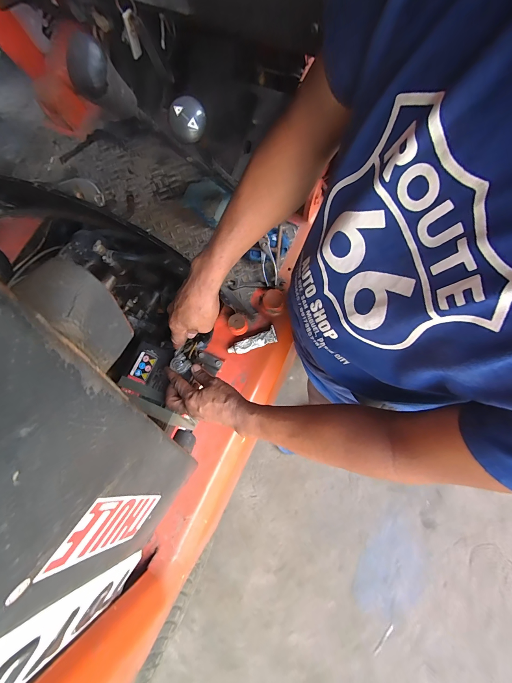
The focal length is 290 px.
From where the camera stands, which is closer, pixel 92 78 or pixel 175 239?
pixel 92 78

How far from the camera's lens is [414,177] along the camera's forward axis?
194 millimetres

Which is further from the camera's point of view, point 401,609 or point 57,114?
point 401,609

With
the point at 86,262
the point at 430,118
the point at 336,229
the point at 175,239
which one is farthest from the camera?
the point at 175,239

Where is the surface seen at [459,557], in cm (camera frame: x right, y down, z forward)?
(78.0, 83.0, 112.3)

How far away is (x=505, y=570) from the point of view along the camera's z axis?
108.6cm

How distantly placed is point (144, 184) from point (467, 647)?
6.192ft

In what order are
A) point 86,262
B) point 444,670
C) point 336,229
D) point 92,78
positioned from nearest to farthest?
point 336,229, point 92,78, point 86,262, point 444,670

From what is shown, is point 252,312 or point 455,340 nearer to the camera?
point 455,340

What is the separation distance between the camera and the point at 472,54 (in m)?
0.150

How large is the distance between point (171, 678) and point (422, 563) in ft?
3.230

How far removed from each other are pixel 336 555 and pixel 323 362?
1.141m

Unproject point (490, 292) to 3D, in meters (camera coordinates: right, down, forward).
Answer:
(0.137, -0.029, 0.172)

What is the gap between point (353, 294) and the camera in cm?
28.4

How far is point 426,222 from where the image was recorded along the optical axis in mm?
201

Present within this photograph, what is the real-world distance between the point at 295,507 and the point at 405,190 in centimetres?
122.7

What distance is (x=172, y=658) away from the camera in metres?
1.036

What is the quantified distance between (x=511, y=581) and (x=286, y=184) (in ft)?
5.165

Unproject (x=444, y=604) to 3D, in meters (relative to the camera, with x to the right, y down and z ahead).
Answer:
(0.698, 0.972, 1.080)

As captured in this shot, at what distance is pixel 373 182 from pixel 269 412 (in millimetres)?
305

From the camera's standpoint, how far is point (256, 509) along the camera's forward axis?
1.190 meters

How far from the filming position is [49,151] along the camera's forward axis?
0.888 metres

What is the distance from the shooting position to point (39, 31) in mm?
762
